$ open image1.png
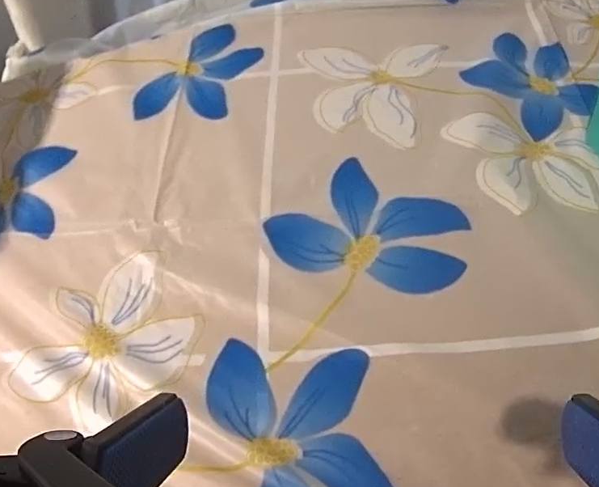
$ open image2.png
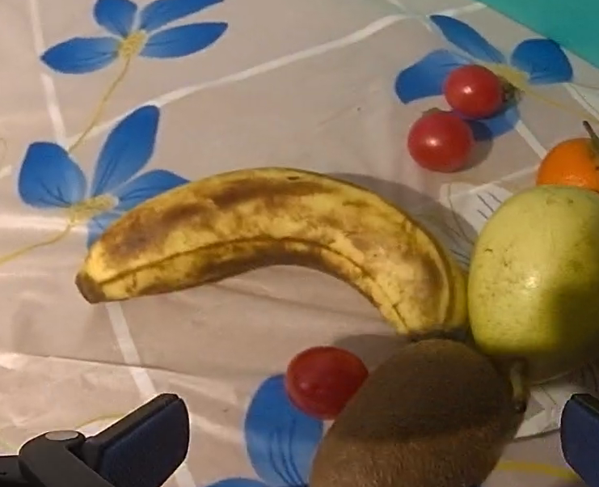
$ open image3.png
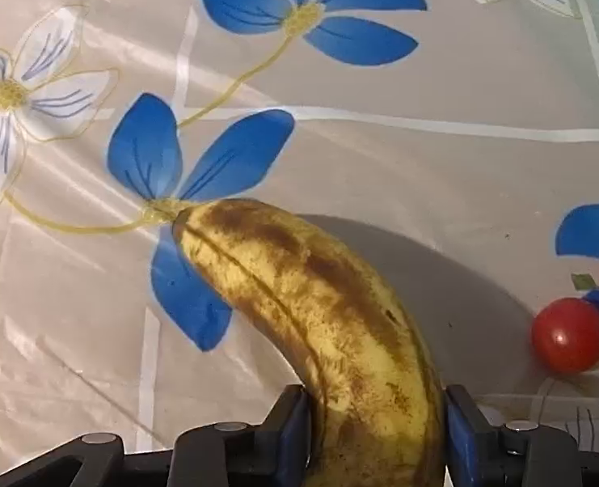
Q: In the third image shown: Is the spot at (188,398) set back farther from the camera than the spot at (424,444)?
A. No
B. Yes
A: B.
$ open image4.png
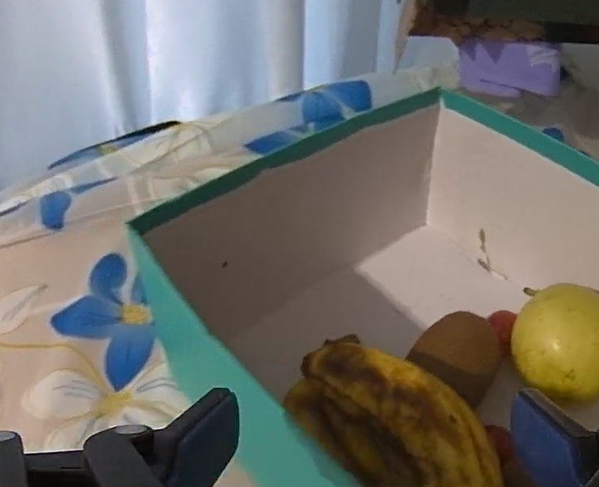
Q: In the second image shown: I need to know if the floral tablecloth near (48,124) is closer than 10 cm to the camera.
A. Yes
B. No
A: B.
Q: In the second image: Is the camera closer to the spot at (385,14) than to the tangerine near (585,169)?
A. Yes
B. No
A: B.
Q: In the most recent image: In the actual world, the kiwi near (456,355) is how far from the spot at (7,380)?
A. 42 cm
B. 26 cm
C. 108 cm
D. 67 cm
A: B.
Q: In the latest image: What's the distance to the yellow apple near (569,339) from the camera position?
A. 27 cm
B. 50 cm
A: A.
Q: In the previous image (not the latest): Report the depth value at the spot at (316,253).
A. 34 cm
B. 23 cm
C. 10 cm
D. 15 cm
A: D.
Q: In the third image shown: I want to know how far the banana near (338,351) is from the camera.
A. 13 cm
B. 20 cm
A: A.
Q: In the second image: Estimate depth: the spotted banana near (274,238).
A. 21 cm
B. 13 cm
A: A.
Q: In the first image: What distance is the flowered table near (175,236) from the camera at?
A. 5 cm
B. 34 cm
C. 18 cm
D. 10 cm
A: B.
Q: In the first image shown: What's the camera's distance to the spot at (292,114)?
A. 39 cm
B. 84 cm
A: A.
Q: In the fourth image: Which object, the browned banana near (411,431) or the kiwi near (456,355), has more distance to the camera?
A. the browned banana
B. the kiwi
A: B.
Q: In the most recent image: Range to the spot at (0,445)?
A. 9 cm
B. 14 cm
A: A.
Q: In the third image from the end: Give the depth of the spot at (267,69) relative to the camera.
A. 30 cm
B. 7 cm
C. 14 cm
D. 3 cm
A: A.
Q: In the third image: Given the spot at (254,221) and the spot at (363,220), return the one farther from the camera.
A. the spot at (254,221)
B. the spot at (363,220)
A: B.
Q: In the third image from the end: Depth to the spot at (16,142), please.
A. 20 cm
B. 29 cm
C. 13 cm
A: B.
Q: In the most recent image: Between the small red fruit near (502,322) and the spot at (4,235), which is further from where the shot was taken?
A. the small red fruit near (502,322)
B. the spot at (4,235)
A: B.
